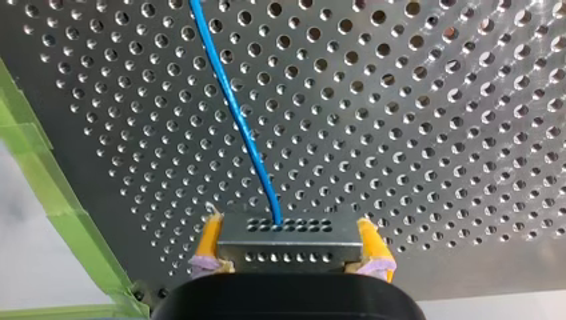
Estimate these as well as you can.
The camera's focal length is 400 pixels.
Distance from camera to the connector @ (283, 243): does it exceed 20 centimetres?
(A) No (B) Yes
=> (A)
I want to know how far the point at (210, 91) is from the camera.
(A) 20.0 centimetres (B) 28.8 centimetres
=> (B)
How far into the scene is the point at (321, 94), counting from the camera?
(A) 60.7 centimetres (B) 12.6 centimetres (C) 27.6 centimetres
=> (C)
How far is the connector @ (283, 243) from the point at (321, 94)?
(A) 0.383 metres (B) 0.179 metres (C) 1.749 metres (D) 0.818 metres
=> (B)
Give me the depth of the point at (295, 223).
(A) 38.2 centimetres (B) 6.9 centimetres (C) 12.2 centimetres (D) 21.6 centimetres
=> (C)
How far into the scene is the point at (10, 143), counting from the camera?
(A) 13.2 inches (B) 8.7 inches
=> (A)
